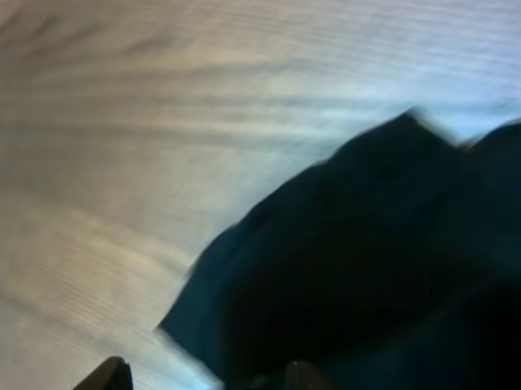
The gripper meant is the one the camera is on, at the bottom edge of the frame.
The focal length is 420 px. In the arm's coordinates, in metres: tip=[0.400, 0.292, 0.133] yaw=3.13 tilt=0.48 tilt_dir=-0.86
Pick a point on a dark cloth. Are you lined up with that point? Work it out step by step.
Dark cloth: pixel (416, 273)
Spot straight below the gripper: (285, 279)
Error right in the picture: about 0.061 m
Error up in the picture: about 0.007 m
Picture right, in the arm's axes = (cos(yaw), sin(yaw)) = (cos(3.13), sin(3.13)) = (-1.000, 0.012)
Picture up, in the arm's axes = (-sin(yaw), cos(yaw)) = (-0.012, -1.000)
Move = error right * picture right + error up * picture up = 0.061 * (-1.000, 0.012) + 0.007 * (-0.012, -1.000) = (-0.061, -0.006) m
New position = tip + move = (0.400, 0.292) + (-0.061, -0.006) = (0.339, 0.286) m
Distance to move = sqrt((-0.061)^2 + (-0.006)^2) = 0.061 m
Lined up (within 0.02 m)? 0.061 >= 0.02, so no
